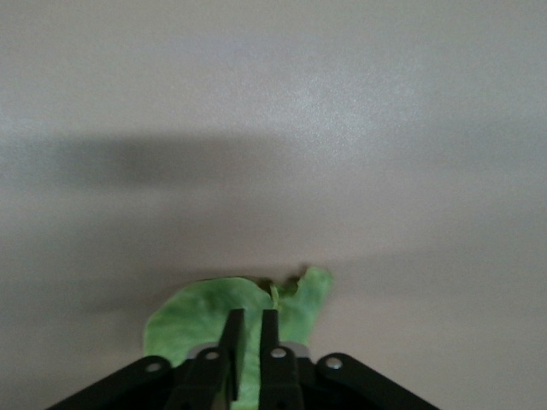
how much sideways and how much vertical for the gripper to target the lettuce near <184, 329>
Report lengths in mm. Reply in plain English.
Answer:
The offset is 46 mm left and 22 mm down.
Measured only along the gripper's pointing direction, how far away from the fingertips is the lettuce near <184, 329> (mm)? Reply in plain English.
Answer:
About 40 mm, forward only.
